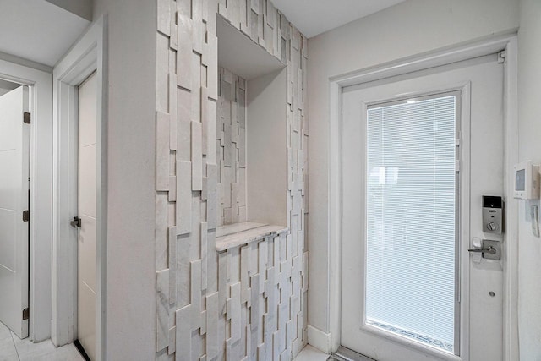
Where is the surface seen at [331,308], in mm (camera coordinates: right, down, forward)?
(460, 957, 1886)

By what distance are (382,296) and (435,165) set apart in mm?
968

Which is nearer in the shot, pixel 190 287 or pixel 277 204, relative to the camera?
pixel 190 287

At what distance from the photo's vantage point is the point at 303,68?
1.93 meters

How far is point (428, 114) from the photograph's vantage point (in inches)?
63.3

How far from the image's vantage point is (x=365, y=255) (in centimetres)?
183

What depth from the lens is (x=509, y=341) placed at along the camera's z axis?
1.30 m

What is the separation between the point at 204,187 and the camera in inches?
44.4

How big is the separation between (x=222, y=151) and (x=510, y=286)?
5.90 feet

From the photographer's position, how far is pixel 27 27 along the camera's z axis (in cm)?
140

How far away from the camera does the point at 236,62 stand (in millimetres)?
1679

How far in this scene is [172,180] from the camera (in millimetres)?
1004

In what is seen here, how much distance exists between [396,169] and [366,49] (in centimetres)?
84

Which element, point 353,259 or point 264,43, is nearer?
point 264,43

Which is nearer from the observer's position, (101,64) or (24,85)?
(101,64)

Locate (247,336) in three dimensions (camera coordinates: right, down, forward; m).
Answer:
(-0.13, 0.88, 1.41)

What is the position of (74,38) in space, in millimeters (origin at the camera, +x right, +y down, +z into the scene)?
(-1188, -862, 1526)

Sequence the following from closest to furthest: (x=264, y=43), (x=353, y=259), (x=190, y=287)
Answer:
(x=190, y=287), (x=264, y=43), (x=353, y=259)

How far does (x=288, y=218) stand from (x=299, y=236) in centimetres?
22

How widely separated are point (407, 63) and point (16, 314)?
3.44 meters

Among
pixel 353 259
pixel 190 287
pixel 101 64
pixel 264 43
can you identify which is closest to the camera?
pixel 190 287

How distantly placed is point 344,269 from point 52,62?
2657mm

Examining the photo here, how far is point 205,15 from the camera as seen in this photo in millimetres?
1146
